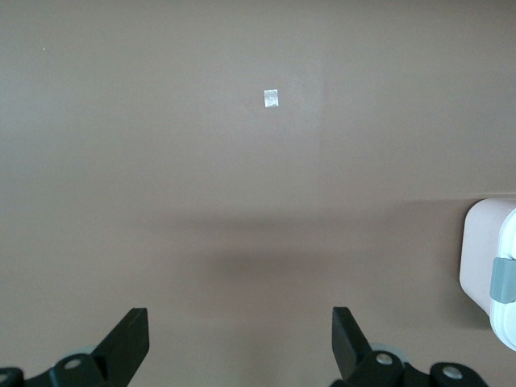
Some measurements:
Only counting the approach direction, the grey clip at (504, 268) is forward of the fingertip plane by 26.9 centimeters.
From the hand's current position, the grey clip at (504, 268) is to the right.
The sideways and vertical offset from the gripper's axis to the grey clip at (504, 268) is 35.4 centimeters right and 6.2 centimeters down.
